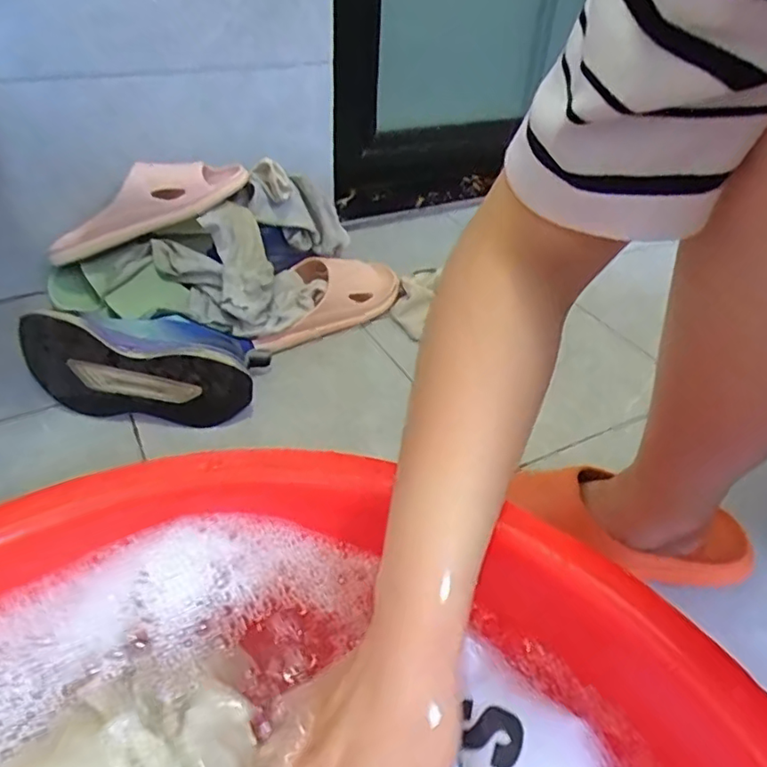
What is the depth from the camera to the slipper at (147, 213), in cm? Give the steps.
Edges: (49, 247), (248, 172)
Physical size parallel to the image plane ≈ 26.8 cm
Apparent size = √((248 − 49)² + (247 − 172)²) = 213 px
Focal length ≈ 590 px
Distance = focal length × physical size / apparent size = 590 × 26.8 / 213 = 74.2 cm
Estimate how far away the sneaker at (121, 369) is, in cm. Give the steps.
Edges: (21, 352), (252, 398)
Physical size parallel to the image plane ≈ 25.6 cm
Apparent size = √((252 − 21)² + (398 − 352)²) = 236 px
Distance = focal length × physical size / apparent size = 590 × 25.6 / 236 = 64.0 cm
